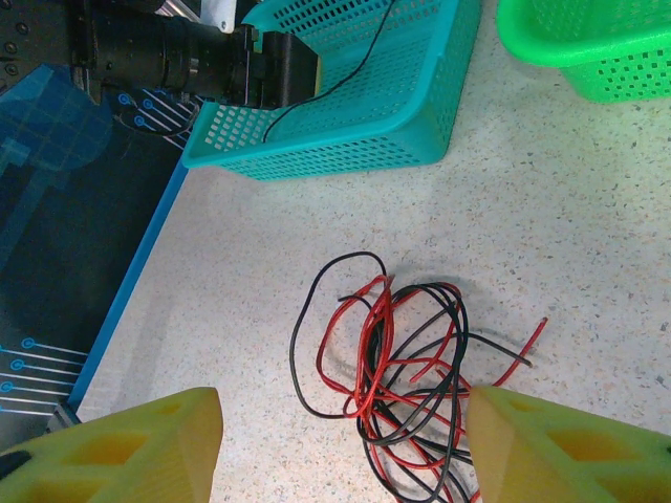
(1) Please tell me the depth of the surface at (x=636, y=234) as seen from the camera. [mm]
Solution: 272 millimetres
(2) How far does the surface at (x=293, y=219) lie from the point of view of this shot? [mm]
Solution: 505 millimetres
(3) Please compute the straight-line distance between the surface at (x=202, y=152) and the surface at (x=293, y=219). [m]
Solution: 0.150 metres
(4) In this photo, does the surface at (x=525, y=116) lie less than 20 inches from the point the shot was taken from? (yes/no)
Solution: yes
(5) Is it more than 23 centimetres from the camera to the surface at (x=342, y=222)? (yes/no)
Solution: yes
